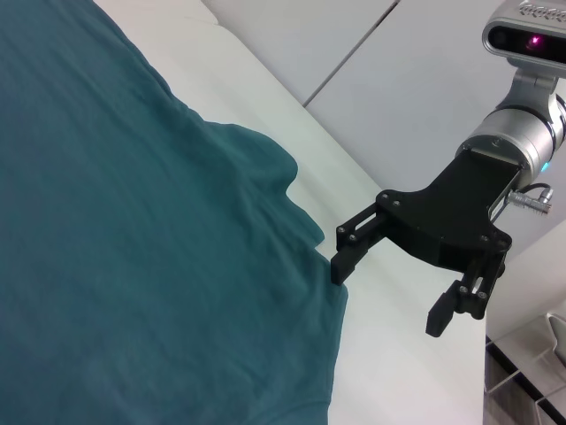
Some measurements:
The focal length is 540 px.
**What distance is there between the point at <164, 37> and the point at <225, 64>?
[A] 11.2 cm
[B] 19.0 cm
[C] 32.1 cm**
A

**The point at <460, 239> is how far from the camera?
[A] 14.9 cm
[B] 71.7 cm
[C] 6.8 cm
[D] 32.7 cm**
D

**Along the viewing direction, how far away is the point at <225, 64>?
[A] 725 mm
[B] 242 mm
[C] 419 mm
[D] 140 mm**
A

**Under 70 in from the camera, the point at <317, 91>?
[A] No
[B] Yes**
B

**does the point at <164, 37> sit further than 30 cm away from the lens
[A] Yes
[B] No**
A

